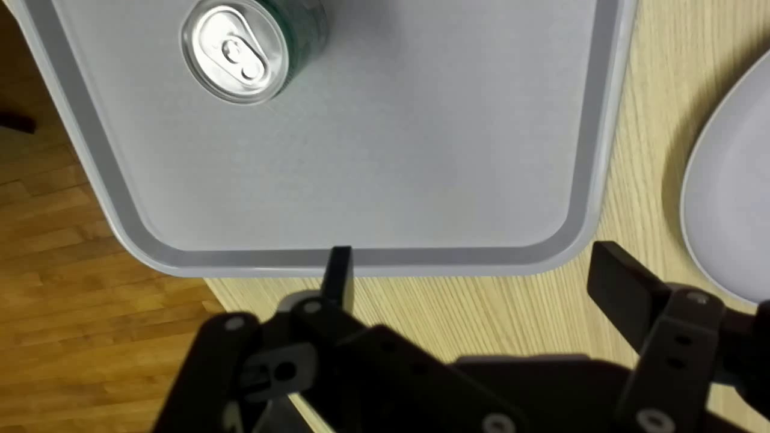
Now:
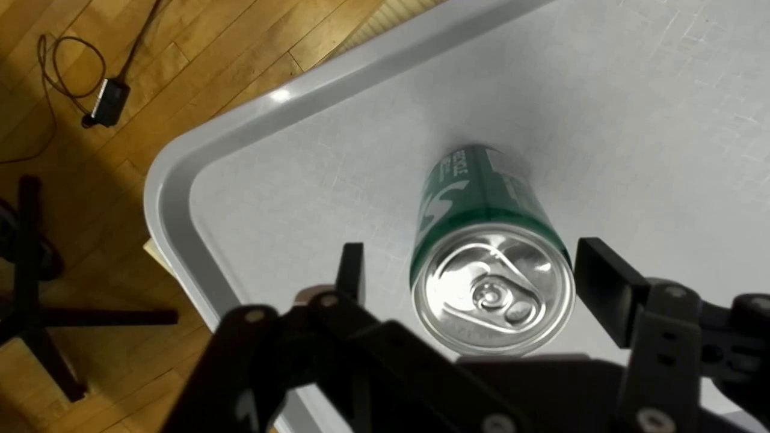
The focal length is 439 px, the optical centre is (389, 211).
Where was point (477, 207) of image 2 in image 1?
out of view
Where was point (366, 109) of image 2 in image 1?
out of view
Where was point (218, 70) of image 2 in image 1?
out of view
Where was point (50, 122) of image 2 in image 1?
out of view
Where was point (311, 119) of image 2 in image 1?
out of view
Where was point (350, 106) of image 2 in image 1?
out of view
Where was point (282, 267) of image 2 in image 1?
[120, 37]
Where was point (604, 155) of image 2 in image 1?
[389, 25]
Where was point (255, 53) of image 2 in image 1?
out of view
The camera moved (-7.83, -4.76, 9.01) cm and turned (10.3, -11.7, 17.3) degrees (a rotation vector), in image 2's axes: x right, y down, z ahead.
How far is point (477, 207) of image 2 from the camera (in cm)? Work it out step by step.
Same point in image 1: out of view, so can't triangulate
Estimated depth ≈ 14.8 cm
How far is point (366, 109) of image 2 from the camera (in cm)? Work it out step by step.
Same point in image 1: out of view, so can't triangulate
Estimated depth ≈ 23.6 cm
